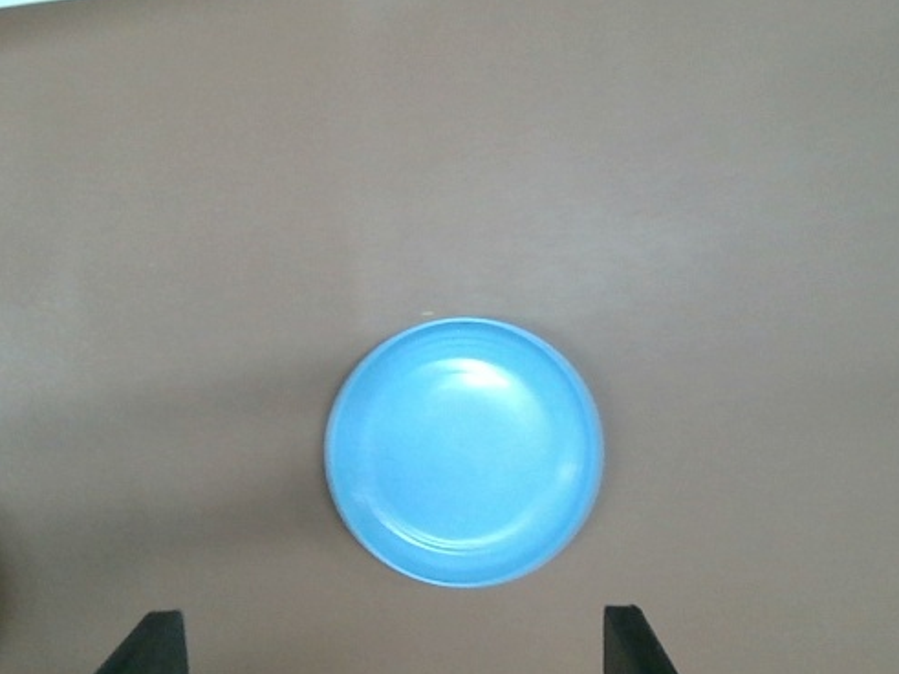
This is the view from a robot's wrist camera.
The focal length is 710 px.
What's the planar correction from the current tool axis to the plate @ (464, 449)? 31 millimetres right, then 48 millimetres down.
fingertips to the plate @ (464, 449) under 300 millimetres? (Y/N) N.
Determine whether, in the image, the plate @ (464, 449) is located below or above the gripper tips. Above.
